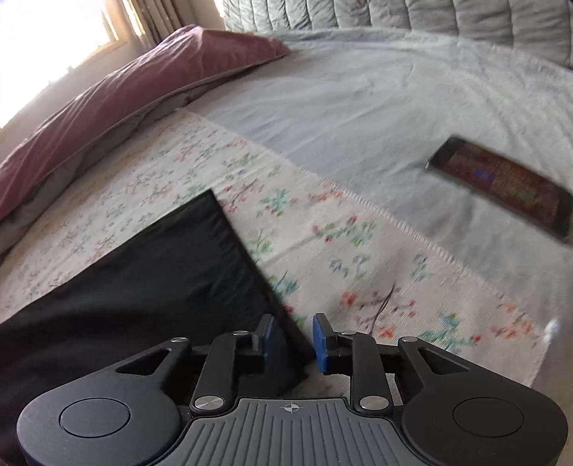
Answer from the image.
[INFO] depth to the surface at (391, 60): 19.8in
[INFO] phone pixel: (503, 184)
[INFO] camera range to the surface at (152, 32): 62.9in
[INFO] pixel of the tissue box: tissue box not found
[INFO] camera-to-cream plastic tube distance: not in view
